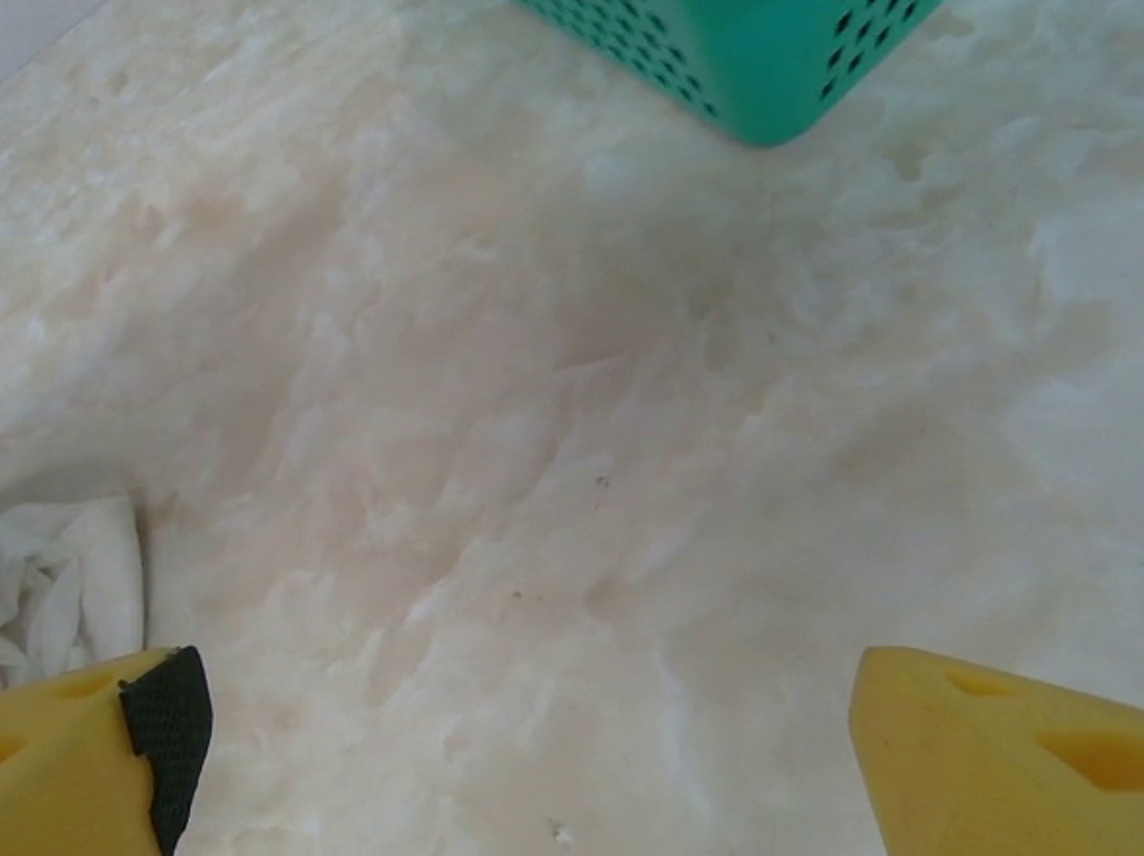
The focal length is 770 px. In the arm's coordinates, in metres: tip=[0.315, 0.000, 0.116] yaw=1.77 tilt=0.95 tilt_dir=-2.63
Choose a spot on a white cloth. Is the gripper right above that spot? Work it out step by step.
White cloth: at (26, 594)
Where the gripper would land: (704, 717)
Gap right in the picture: about -0.241 m
Gap up in the picture: about 0.046 m
Picture right, in the arm's axes = (cos(yaw), sin(yaw)) = (cos(1.77), sin(1.77)) = (-0.198, 0.980)
Picture up, in the arm's axes = (-sin(yaw), cos(yaw)) = (-0.980, -0.198)
Move = gap right * picture right + gap up * picture up = -0.241 * (-0.198, 0.980) + 0.046 * (-0.980, -0.198) = (0.003, -0.245) m
Goal = tip + move = (0.315, 0.000) + (0.003, -0.245) = (0.318, -0.245) m
Length of the move = sqrt(0.003^2 + (-0.245)^2) = 0.245 m
Lined up (within 0.02 m)? 0.245 >= 0.02, so no
